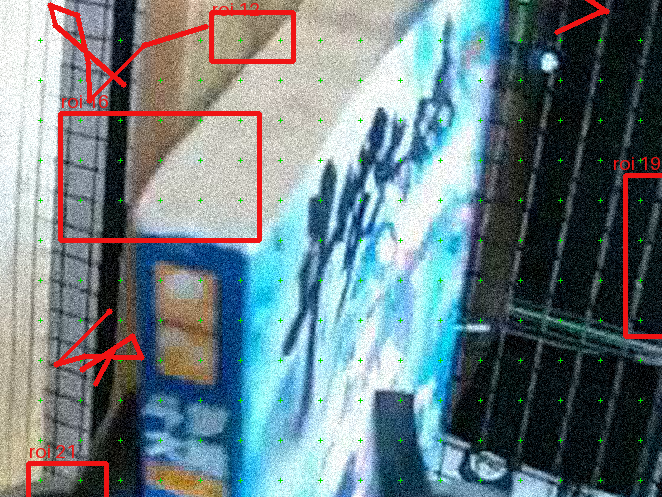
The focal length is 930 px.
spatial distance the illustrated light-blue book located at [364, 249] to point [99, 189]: 26.1 cm
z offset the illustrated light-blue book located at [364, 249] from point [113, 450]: 2.3 cm
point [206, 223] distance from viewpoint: 10.4 cm
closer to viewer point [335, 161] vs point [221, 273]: point [221, 273]
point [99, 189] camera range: 39.1 cm
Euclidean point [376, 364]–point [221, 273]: 7.8 cm
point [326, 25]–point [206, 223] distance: 5.8 cm
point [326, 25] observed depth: 15.0 cm
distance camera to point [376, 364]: 17.7 cm
